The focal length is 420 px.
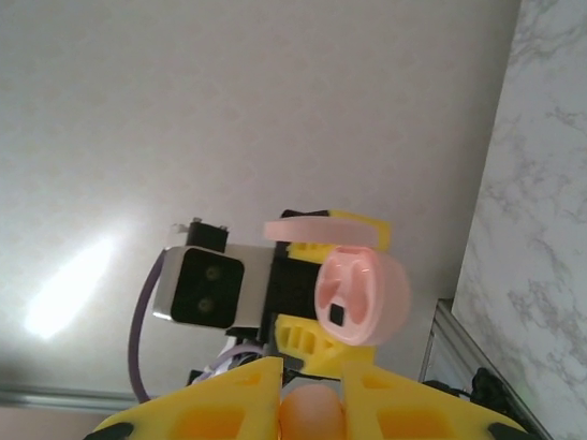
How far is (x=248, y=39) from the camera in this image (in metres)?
0.71

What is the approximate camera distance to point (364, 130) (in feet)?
2.48

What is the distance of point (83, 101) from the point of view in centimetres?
72.5

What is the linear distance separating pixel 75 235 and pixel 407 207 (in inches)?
24.37

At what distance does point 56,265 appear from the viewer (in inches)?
31.42

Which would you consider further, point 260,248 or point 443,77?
point 443,77

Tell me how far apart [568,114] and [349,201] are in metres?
0.38

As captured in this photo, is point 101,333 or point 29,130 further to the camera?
point 101,333

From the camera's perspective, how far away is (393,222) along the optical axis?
801 millimetres

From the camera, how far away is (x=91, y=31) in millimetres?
699

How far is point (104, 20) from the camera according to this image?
0.69 metres

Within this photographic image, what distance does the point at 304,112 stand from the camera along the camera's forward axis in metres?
0.74

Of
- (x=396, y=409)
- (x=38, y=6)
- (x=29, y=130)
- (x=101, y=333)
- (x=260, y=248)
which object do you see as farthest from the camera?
(x=101, y=333)

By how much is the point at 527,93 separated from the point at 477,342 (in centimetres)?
40.3

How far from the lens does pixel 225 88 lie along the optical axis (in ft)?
2.39

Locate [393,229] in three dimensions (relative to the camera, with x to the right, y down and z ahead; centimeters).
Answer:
(19.3, 1.7, 80.5)

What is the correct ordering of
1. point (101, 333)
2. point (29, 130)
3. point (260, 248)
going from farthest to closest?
1. point (101, 333)
2. point (29, 130)
3. point (260, 248)

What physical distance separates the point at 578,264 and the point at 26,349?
3.130ft

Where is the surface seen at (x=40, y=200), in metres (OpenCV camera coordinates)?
(-0.453, -0.036, 0.765)

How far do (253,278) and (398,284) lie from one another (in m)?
0.12

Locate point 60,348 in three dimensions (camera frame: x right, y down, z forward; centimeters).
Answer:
(-45.8, 25.2, 84.5)

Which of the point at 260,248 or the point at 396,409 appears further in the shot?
the point at 260,248

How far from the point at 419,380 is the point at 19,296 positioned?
0.82 meters
